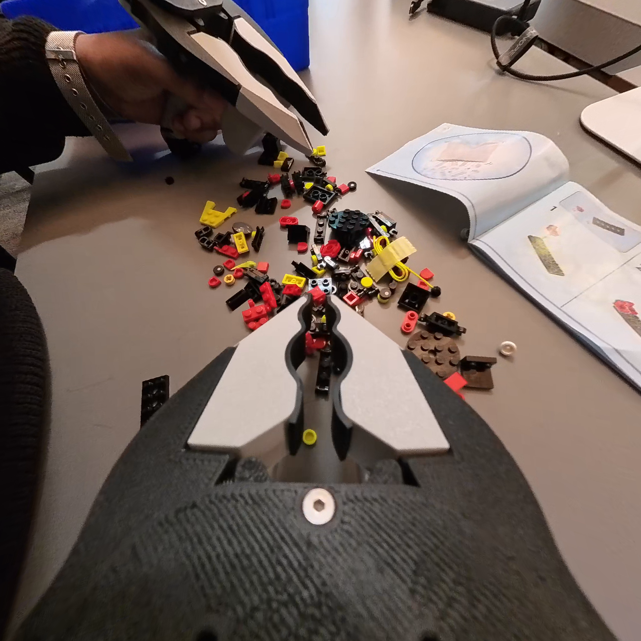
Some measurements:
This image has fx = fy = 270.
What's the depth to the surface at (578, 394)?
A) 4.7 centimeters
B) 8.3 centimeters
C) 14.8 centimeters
C
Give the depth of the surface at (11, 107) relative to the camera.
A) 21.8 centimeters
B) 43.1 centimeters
A
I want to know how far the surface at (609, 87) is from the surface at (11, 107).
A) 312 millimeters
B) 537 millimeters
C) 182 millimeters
B
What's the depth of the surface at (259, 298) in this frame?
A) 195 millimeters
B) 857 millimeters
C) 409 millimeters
A
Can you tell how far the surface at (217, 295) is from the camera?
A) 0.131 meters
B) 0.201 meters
B
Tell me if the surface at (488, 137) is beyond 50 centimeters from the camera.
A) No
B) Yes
A
